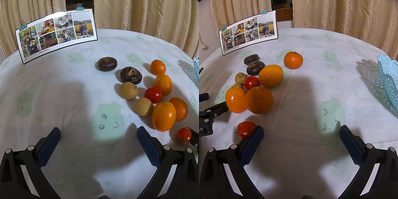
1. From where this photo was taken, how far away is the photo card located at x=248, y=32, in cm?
Estimated at 29.4 centimeters.
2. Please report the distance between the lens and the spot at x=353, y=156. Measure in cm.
The camera is 6.6 centimeters from the spot at x=353, y=156.
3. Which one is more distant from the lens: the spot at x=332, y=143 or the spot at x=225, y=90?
The spot at x=225, y=90, by depth.
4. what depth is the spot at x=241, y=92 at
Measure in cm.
Somewhere near 11.6 centimeters.
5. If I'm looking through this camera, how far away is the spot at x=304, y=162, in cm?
It's 9.0 centimeters away.
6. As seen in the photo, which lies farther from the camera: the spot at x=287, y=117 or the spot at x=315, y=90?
Probably the spot at x=315, y=90.
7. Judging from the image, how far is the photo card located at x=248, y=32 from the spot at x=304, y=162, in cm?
That's roughly 47.8 centimeters.
